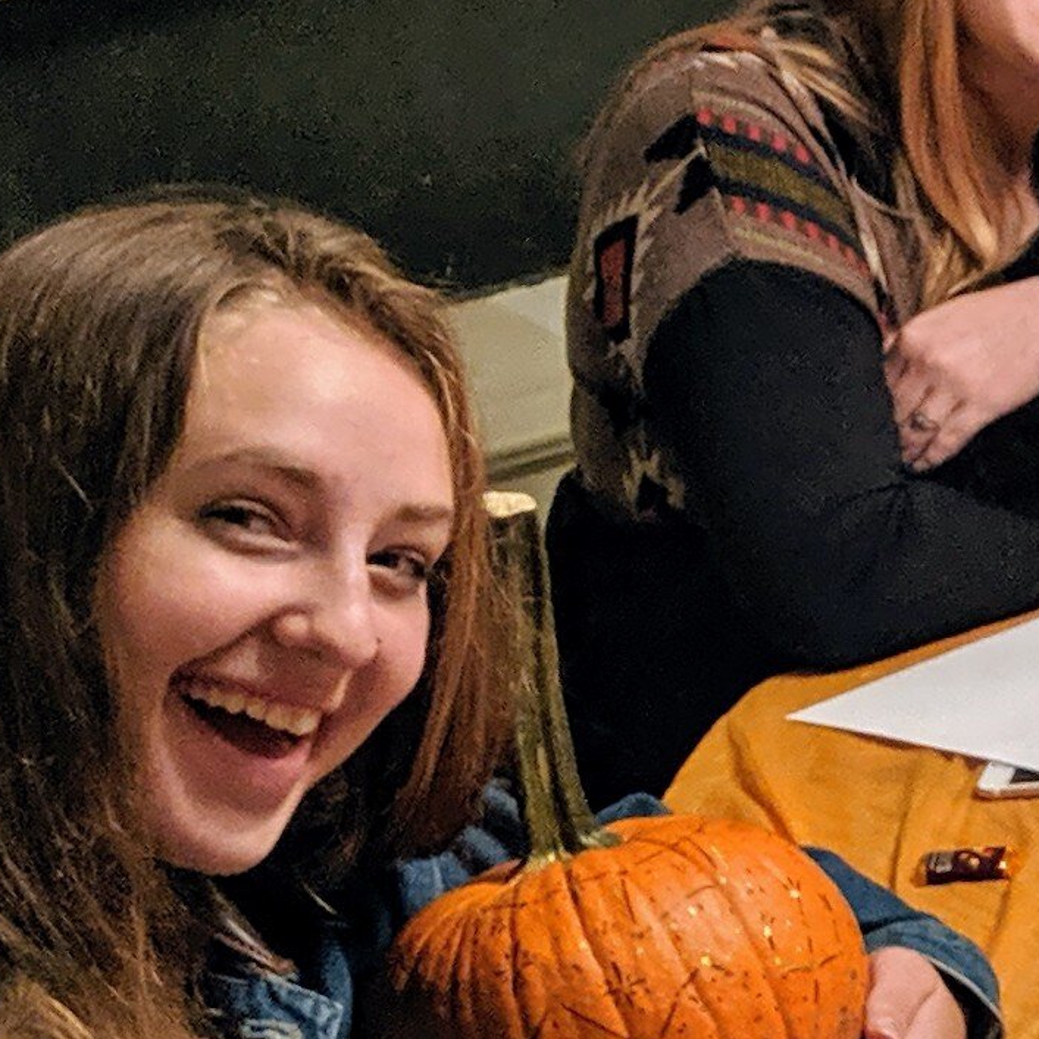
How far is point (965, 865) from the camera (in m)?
1.388
